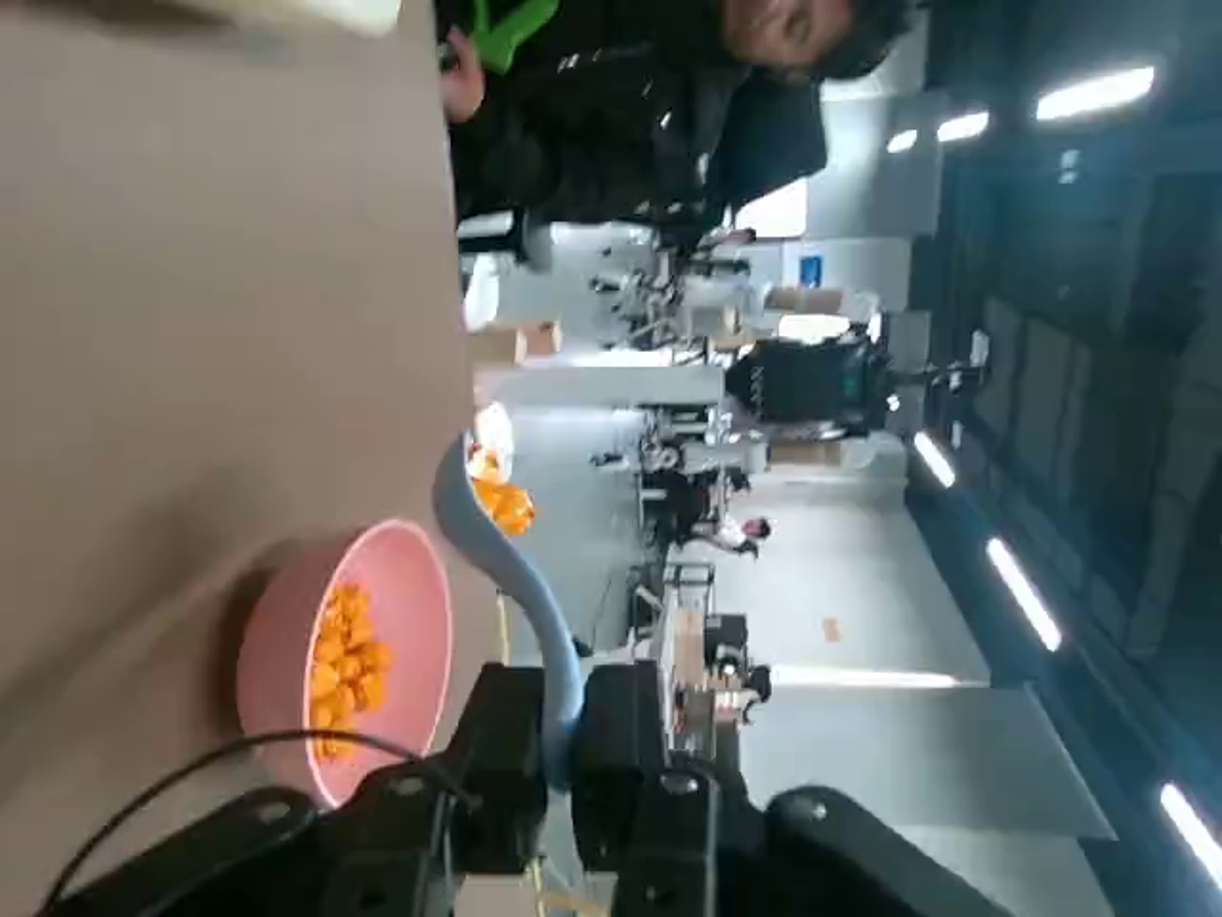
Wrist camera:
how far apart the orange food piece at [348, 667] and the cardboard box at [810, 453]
~197.6 centimeters
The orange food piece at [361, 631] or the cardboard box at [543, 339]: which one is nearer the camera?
the orange food piece
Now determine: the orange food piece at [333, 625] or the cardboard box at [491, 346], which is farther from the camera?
the cardboard box
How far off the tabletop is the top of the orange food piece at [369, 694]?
~3.1 centimeters
